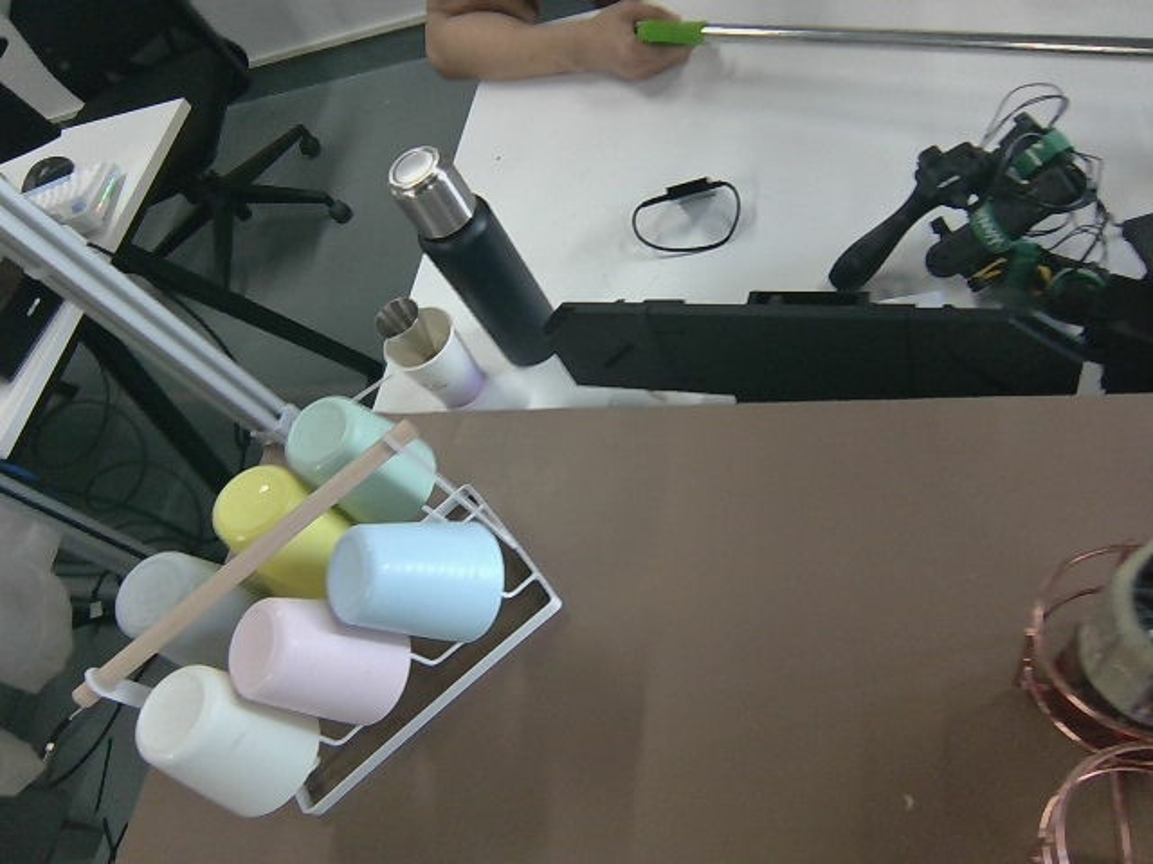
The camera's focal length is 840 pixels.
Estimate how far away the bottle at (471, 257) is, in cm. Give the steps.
Real span ≈ 7.0 cm
Opposite edges: (445, 278), (505, 232)
Span in the image = √((505 - 445)² + (278 - 232)²) = 76 px
Depth = focal length × real span / span in the image = 840 × 7.0 / 76 = 77.4 cm
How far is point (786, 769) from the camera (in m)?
0.492
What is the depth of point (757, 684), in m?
0.522
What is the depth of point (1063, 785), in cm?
41.0
